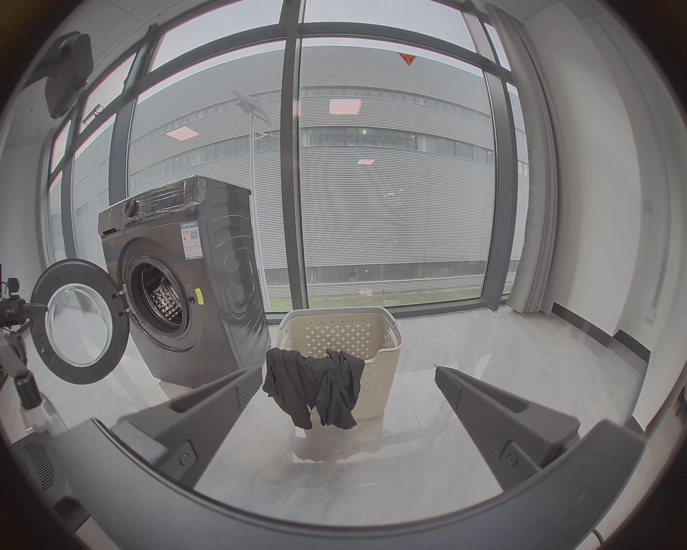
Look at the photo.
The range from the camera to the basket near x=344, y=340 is 729 mm.
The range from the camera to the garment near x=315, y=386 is 440 mm.
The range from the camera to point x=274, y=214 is 1039 mm.
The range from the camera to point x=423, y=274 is 1259 mm.
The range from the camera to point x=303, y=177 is 1002 mm.
